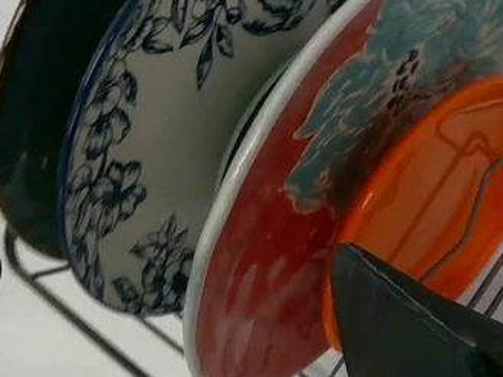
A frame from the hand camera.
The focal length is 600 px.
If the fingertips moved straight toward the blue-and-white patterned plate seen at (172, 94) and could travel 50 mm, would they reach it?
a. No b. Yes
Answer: a
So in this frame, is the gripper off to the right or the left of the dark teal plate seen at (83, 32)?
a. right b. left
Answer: a
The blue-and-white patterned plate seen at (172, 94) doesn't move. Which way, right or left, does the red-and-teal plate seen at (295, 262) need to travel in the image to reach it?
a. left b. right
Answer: a
